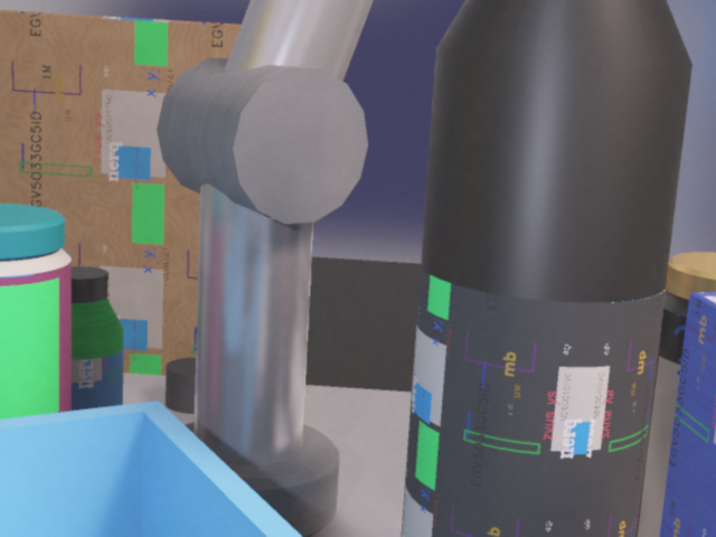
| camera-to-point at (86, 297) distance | 58 cm |
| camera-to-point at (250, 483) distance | 50 cm |
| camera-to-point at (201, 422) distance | 52 cm |
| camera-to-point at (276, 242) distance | 49 cm |
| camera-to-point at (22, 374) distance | 47 cm |
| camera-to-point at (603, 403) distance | 37 cm |
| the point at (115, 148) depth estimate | 208 cm |
